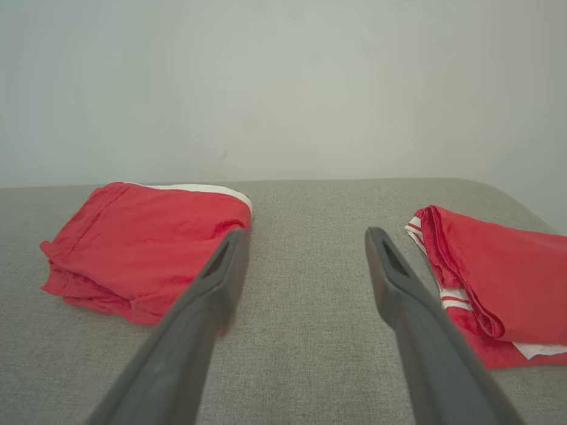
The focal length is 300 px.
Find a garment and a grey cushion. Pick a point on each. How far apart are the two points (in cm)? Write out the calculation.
Garment: pixel (133, 246), depth ≈ 25.7 cm
Grey cushion: pixel (31, 356), depth ≈ 21.6 cm
Gap in the image plane ≈ 9.8 cm
Depth gap = 25.7 − 21.6 = 4.1 cm
Straight-line distance = √(gap in the image plane² + depth gap²) = √(9.8² + 4.1²) = 10.6 cm
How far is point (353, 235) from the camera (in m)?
0.34
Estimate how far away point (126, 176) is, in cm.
65.4
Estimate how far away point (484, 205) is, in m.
0.43
